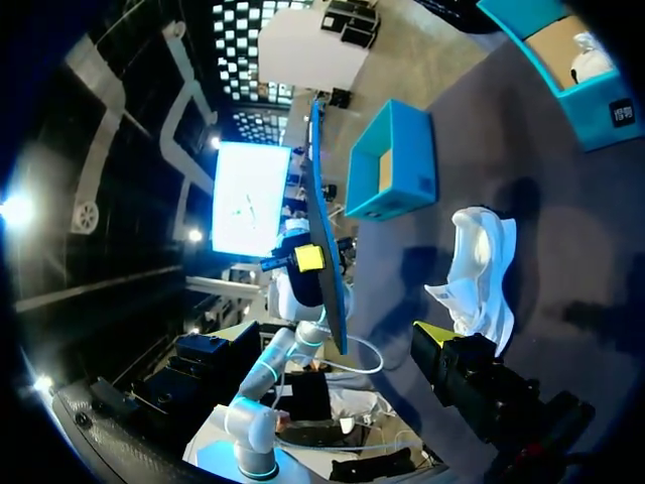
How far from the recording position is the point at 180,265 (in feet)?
15.976

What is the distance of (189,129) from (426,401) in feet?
22.094

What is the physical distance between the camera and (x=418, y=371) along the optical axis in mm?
469

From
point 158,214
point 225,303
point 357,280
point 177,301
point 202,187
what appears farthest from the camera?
point 225,303

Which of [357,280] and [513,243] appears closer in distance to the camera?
[513,243]

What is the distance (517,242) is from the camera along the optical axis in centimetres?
26.8

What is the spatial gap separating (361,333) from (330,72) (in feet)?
19.552

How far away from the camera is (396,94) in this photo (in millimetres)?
2236

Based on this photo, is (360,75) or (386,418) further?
(360,75)

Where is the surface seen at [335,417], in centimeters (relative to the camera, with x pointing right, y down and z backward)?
(-1.0, 106.6, -101.9)

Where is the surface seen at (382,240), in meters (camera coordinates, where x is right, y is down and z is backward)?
(0.175, -0.029, -0.799)

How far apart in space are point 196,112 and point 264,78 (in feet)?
7.097

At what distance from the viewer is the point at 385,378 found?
619 mm

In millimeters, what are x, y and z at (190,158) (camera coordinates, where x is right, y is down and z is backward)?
(-4070, -2492, -4528)

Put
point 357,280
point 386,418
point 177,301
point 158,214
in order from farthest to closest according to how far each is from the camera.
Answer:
point 177,301
point 158,214
point 386,418
point 357,280

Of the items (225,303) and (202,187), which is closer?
(202,187)

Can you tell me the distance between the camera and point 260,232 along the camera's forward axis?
71.95 inches

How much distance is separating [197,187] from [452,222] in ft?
21.511

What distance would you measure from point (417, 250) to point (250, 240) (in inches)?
63.94

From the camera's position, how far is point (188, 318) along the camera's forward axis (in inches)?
204.42

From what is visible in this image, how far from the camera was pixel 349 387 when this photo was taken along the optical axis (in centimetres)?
118.3

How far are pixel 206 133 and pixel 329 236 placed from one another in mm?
6962

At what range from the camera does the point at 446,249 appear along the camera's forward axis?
17.94 inches
